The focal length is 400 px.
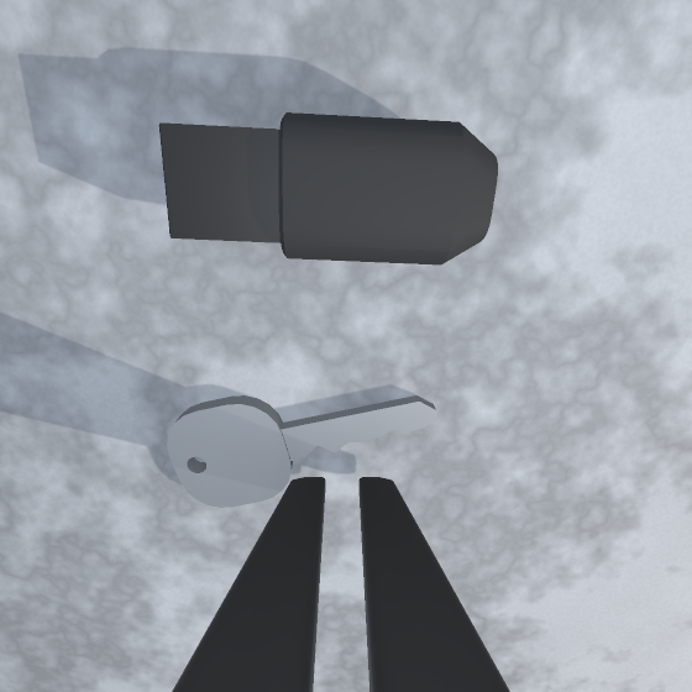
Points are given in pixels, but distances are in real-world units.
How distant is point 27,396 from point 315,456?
60 millimetres

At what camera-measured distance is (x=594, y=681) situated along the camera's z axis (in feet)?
0.367

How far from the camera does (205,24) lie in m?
0.060

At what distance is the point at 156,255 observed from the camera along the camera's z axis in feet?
0.234

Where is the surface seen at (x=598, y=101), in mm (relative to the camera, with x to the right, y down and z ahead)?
(41, -40, 64)

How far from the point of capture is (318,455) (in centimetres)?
8.6

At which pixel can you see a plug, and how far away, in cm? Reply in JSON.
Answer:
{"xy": [333, 187], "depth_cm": 5.2}

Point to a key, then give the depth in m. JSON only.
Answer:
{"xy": [270, 444], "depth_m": 0.080}

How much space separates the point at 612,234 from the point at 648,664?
0.121m

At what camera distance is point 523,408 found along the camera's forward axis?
0.083 metres

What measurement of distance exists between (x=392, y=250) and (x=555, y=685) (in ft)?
0.440

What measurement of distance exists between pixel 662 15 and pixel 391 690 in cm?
10.0

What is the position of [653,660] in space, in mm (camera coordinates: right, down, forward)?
(85, 87, 109)

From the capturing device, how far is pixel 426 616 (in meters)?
0.052

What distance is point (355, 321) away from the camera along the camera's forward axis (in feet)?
0.249

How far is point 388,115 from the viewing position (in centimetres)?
6.5
